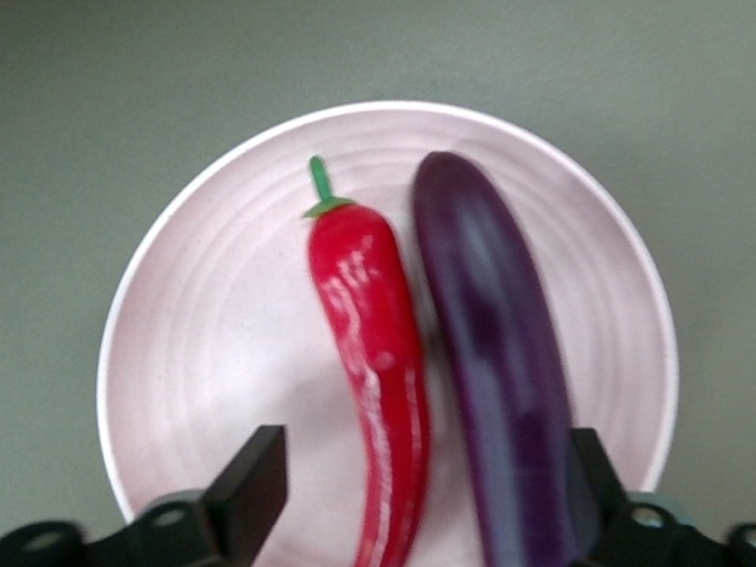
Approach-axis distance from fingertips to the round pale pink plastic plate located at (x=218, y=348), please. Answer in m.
0.044 meters.
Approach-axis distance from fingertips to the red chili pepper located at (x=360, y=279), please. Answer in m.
0.024 meters.
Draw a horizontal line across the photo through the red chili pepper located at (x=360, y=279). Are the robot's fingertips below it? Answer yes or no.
Yes.
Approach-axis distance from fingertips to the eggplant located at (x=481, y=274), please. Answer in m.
0.015 meters.
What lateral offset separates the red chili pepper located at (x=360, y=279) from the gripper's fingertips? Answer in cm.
2.3 centimeters to the left.
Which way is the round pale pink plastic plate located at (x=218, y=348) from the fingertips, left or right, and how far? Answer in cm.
7.9 centimeters to the left.
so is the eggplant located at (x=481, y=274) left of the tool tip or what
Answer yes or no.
No.
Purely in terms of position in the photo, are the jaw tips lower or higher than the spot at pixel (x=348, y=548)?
Higher.
